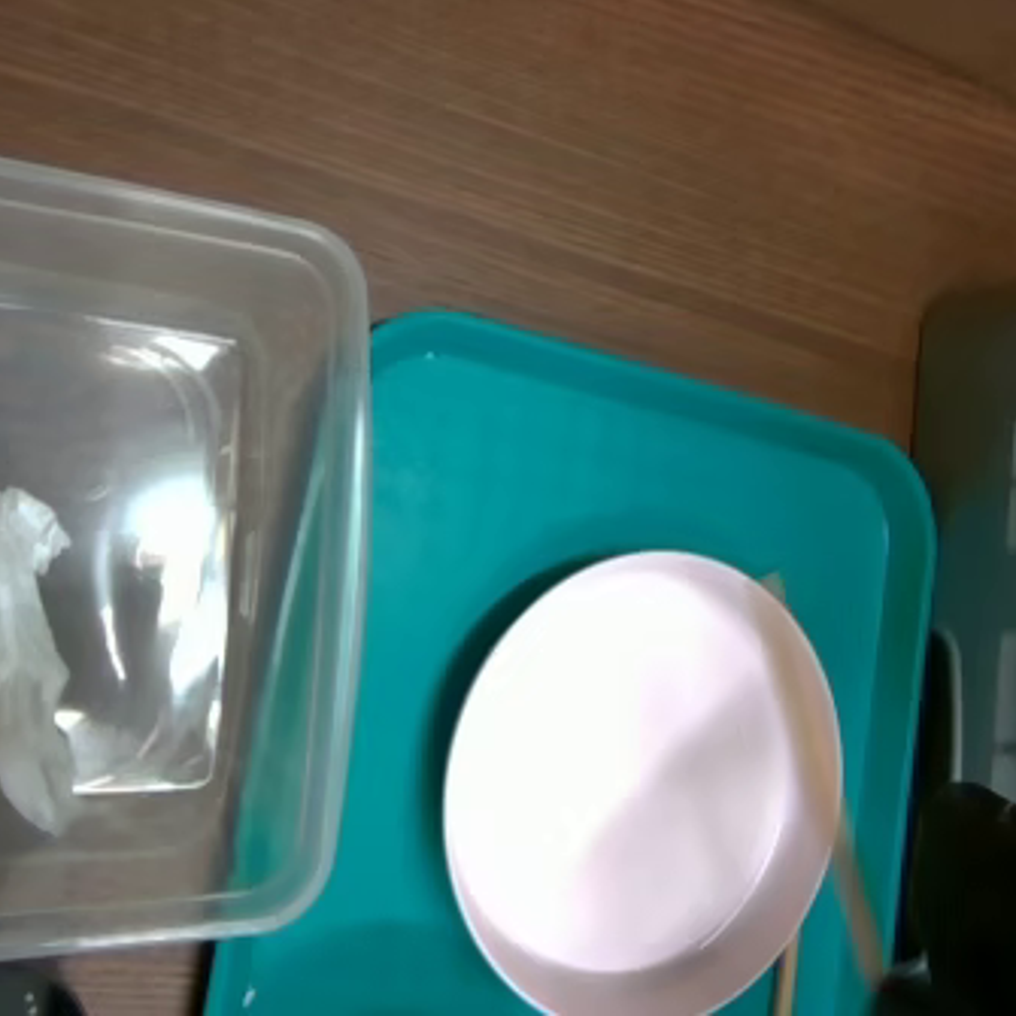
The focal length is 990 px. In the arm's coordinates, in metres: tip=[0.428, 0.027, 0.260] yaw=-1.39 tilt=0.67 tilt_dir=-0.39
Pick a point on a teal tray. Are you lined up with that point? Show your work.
Teal tray: pixel (562, 456)
Where the gripper would land if lowered vertically: (139, 635)
Error right in the image ≈ 0.164 m
Error up in the image ≈ 0.071 m
Image right, in the arm's axes = (cos(yaw), sin(yaw)) = (cos(-1.39), sin(-1.39)) = (0.180, -0.984)
Image up, in the arm's axes = (-sin(yaw), cos(yaw)) = (0.984, 0.180)
Move = error right × image right + error up × image up = 0.164 × (0.180, -0.984) + 0.071 × (0.984, 0.180) = (0.099, -0.149) m
Goal = tip + move = (0.428, 0.027) + (0.099, -0.149) = (0.527, -0.122) m
Distance to move = √(0.099² + (-0.149)²) = 0.179 m
Lined up (within 0.02 m)? 0.179 ≥ 0.02, so no
